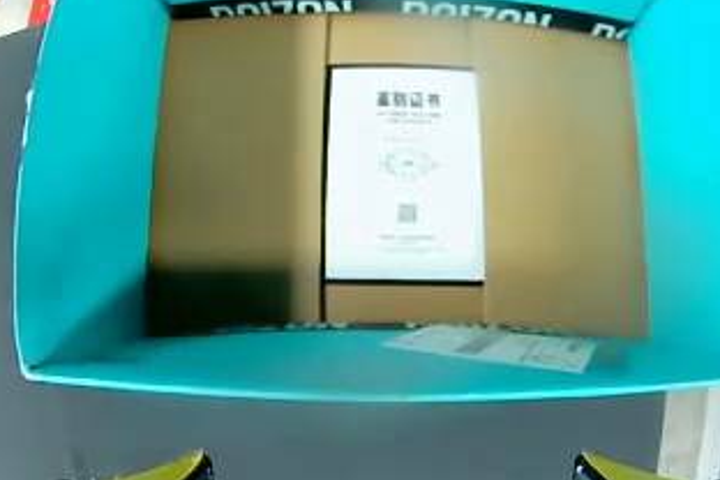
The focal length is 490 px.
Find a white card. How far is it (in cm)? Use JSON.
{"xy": [402, 174], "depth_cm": 34.7}
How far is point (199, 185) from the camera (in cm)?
34.3
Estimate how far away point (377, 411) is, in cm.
35.0
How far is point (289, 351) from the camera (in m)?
0.26
